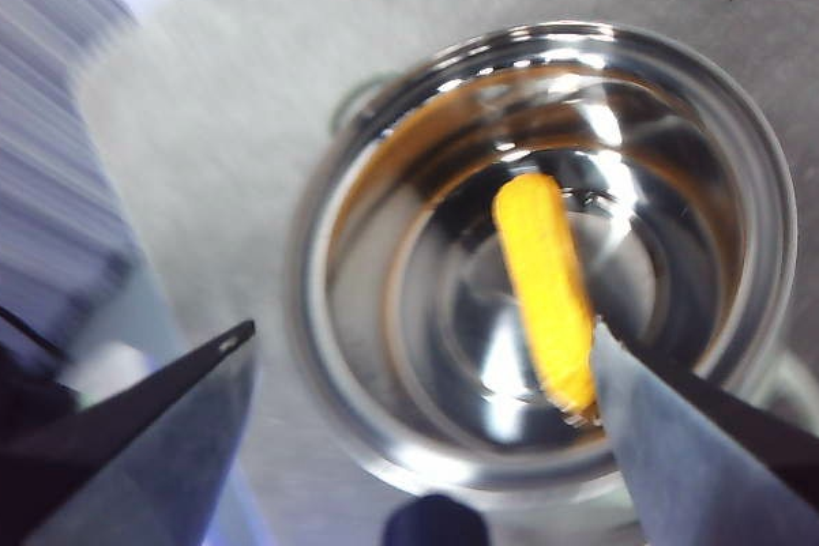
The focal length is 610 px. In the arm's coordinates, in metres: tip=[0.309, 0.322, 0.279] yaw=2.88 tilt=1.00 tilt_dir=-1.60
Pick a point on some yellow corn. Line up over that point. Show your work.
Yellow corn: at (545, 289)
Spot straight below the gripper: (578, 515)
Error right in the image ≈ 0.006 m (as if seen from straight overhead; perspective puts the point's pixel left of the landing spot)
Error up in the image ≈ 0.097 m
Image right, in the arm's axes = (cos(yaw), sin(yaw)) = (cos(2.88), sin(2.88)) = (-0.966, 0.259)
Image up, in the arm's axes = (-sin(yaw), cos(yaw)) = (-0.259, -0.966)
Move = error right * image right + error up * image up = 0.006 * (-0.966, 0.259) + 0.097 * (-0.259, -0.966) = (-0.031, -0.092) m
New position = tip + move = (0.309, 0.322) + (-0.031, -0.092) = (0.278, 0.230) m
Distance to move = sqrt((-0.031)^2 + (-0.092)^2) = 0.097 m
Already lined up (within 0.02 m)? 0.097 >= 0.02, so no
